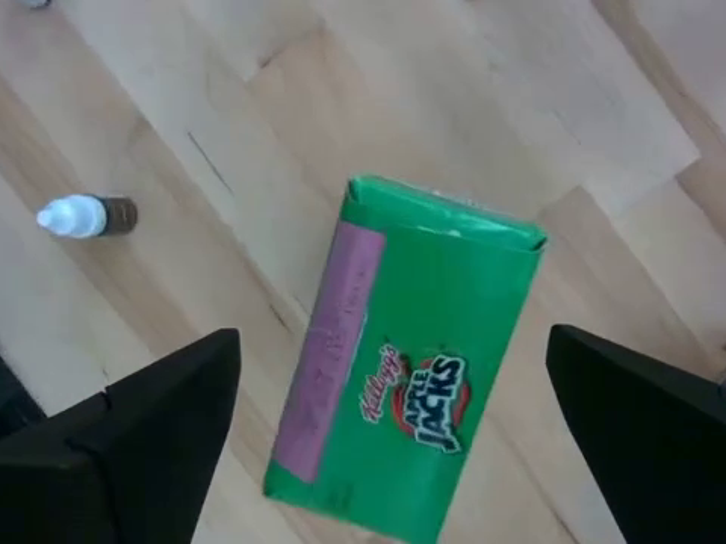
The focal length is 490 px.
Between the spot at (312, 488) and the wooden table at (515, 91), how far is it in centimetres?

about 17.5 cm

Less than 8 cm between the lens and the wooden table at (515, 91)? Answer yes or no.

no

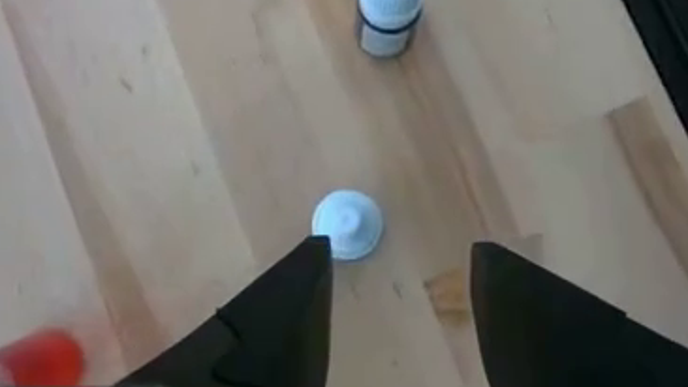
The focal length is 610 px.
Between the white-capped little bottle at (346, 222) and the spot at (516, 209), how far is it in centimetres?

about 7.0 cm

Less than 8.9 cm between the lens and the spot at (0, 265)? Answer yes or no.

no

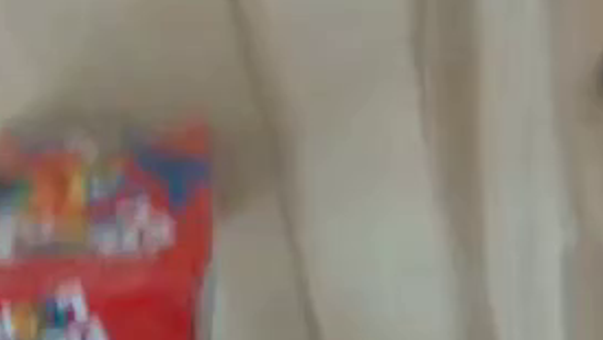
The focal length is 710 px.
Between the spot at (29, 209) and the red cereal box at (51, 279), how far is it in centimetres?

about 3.7 cm

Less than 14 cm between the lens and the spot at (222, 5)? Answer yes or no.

no

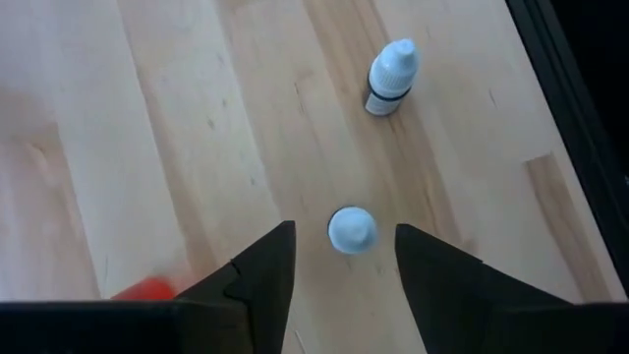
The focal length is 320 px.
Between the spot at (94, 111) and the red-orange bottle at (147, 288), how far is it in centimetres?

about 8.9 cm

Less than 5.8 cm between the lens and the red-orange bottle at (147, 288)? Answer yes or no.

no

